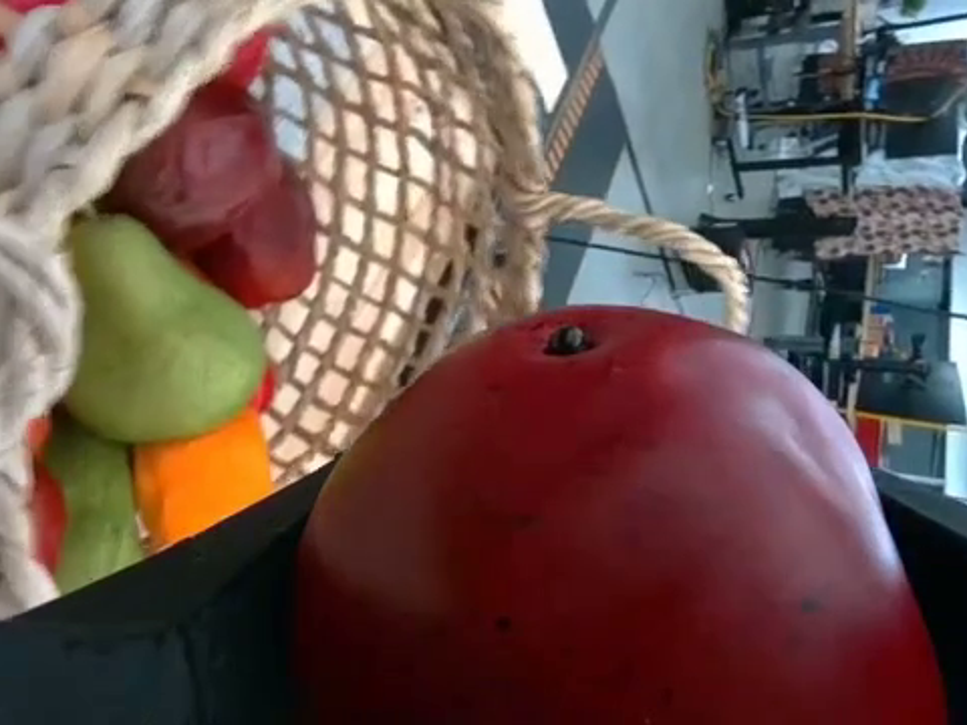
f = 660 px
Tap the green pear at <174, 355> on its right side, camera view. Does the green pear end up farther or closer, relative to the dark-red fruit at <599, 554>?

Farther.

After turning the image 90 degrees clockwise, is the green pear below or above the dark-red fruit at <599, 554>?

Above.

If the green pear and the dark-red fruit at <599, 554> were lined up directly in front of the lens without changing how far each is from it, which would be at least partly hidden, the green pear or the dark-red fruit at <599, 554>?

The green pear.

